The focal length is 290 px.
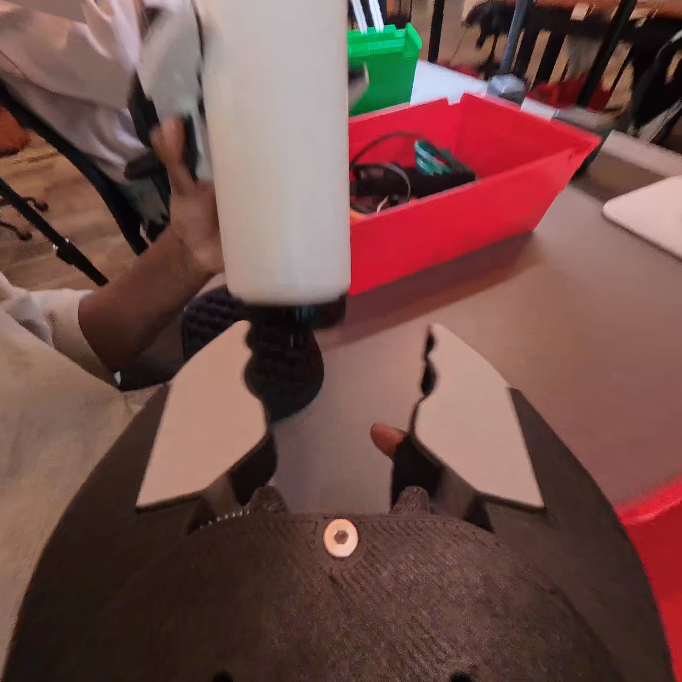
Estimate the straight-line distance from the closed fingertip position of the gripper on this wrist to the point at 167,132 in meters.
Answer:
0.15

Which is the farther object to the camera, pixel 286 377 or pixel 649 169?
pixel 649 169

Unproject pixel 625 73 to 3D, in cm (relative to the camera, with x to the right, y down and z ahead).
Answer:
(238.3, -223.7, 239.5)

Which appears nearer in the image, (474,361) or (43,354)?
(474,361)

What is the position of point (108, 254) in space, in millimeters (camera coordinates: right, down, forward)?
(-1368, -508, 1687)

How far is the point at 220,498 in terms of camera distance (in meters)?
0.06

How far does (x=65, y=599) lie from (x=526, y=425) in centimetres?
10.1

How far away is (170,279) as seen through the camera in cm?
25.8

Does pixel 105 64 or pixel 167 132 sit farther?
pixel 105 64

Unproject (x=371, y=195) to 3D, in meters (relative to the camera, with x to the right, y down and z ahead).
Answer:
(0.044, -0.212, 0.418)

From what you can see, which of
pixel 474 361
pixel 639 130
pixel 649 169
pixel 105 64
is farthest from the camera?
pixel 639 130

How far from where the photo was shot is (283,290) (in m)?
0.14

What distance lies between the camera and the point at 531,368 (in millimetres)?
263

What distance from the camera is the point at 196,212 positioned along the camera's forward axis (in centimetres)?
21.6

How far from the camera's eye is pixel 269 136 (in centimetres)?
12.0

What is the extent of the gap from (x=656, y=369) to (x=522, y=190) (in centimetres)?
20.7

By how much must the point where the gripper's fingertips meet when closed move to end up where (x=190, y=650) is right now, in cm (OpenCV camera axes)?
(-2.0, 5.0, -10.6)

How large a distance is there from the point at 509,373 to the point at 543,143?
276 mm

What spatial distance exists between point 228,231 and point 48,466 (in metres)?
0.18

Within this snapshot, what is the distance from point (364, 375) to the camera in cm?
27.4

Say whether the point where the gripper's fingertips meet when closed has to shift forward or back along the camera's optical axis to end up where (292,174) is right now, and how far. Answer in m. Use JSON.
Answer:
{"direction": "back", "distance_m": 0.020}

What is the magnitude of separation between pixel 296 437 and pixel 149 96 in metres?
0.24

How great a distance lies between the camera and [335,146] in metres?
0.13

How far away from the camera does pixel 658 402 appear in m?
0.23

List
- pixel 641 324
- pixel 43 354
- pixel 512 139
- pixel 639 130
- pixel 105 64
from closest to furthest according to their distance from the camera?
pixel 43 354 < pixel 641 324 < pixel 512 139 < pixel 105 64 < pixel 639 130

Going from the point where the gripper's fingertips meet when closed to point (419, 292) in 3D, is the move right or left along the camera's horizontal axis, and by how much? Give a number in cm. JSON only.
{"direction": "right", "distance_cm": 9.1}

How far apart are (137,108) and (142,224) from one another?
2.659 feet
